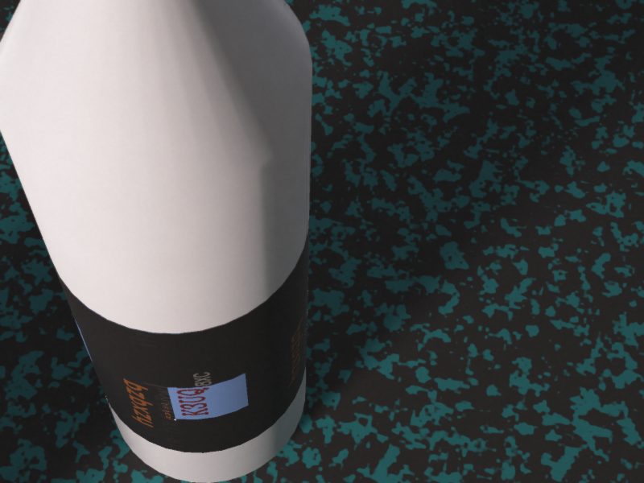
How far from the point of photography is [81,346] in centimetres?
52.0

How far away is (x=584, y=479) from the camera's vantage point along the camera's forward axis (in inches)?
19.45

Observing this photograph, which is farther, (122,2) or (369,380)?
(369,380)

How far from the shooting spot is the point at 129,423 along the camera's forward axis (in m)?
0.453

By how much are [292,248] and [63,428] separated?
198mm

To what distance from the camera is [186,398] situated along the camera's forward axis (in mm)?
403

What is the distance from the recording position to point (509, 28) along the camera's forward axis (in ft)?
2.032

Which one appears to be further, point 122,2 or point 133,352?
point 133,352

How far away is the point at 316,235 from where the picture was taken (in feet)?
1.811

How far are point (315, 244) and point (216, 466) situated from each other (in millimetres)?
128

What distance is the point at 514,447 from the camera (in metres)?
0.501

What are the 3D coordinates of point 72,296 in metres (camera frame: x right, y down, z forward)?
(-0.081, 0.018, 0.366)

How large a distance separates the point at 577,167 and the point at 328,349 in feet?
0.537

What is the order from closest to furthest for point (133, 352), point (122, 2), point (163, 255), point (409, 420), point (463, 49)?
1. point (122, 2)
2. point (163, 255)
3. point (133, 352)
4. point (409, 420)
5. point (463, 49)

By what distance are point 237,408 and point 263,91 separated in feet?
0.554

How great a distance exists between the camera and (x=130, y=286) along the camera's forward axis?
0.329 meters

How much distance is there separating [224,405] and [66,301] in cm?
14.8

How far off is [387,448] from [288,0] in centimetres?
26.4

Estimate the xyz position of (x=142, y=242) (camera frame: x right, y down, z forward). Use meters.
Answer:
(-0.049, 0.000, 0.304)

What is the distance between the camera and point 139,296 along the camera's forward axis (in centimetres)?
33.3

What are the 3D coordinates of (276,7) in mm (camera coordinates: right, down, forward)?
(-12, -62, 299)

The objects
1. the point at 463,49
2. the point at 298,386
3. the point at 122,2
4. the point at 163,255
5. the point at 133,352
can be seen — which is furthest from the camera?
the point at 463,49
